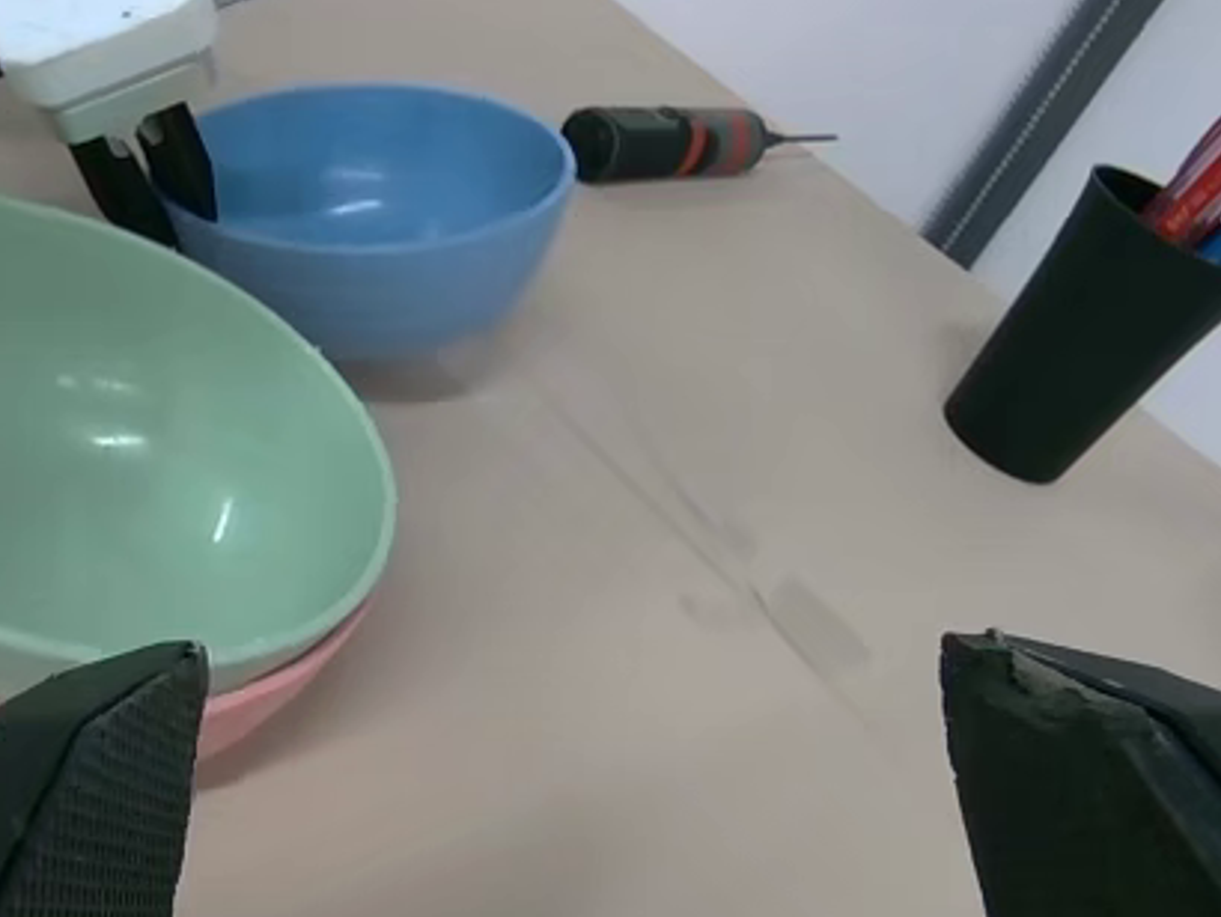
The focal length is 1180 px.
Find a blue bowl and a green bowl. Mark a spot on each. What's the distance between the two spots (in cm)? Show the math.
Blue bowl: pixel (385, 209), depth ≈ 42.9 cm
Green bowl: pixel (10, 445), depth ≈ 30.2 cm
Difference across the image ≈ 13.1 cm
Depth difference = 42.9 - 30.2 = 12.7 cm
Total distance = sqrt(difference across the image^2 + depth difference^2) = sqrt(13.1^2 + 12.7^2) = 18.2 cm
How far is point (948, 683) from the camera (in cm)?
10.0
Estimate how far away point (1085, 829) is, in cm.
7.6
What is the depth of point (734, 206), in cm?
64.4
